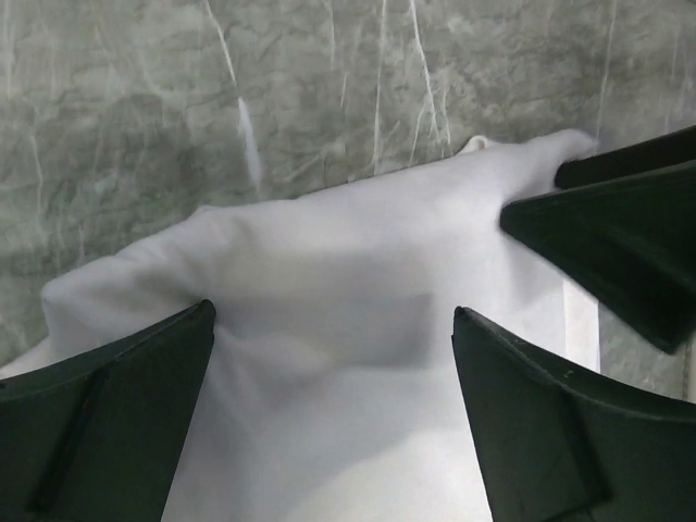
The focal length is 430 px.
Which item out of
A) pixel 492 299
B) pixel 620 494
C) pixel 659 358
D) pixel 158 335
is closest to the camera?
pixel 620 494

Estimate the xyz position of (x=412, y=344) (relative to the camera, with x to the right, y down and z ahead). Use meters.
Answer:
(0.030, 0.036, 0.190)

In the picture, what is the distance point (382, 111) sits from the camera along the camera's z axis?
0.19 metres

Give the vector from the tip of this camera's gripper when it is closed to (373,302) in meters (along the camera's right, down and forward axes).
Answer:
(0.017, -0.001, 0.028)

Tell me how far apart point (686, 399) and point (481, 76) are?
17.67 inches

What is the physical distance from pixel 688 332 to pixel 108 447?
17.6 cm

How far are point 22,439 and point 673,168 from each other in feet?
0.60

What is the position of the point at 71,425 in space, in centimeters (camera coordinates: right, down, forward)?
(-5.0, 2.9, 7.6)

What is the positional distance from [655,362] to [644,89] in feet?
0.82

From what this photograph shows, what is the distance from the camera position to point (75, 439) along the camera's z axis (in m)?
0.08

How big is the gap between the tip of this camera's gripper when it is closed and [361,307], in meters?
0.03

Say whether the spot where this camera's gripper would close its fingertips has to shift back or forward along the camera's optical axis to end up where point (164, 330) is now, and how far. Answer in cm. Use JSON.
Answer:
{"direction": "back", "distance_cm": 3.4}

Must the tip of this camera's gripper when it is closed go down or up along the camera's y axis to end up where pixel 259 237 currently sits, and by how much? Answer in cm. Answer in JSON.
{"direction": "up", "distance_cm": 2.7}

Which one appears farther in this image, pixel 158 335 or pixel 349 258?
pixel 349 258

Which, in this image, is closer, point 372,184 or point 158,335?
point 158,335

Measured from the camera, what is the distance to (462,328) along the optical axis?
0.14 meters

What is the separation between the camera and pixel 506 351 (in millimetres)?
99

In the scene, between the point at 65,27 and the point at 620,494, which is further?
the point at 65,27

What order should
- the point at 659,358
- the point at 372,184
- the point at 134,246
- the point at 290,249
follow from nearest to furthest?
the point at 134,246 < the point at 290,249 < the point at 372,184 < the point at 659,358

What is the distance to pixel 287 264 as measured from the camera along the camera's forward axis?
15.8 centimetres

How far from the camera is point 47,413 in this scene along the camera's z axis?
0.07 meters

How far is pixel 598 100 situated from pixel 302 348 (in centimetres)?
27.9

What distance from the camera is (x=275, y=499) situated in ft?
0.54

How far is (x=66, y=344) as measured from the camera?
0.13 metres

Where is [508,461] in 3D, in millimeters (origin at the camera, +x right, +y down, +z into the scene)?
(37, 45, 96)

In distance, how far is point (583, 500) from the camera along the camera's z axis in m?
0.07

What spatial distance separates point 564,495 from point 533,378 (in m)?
0.02
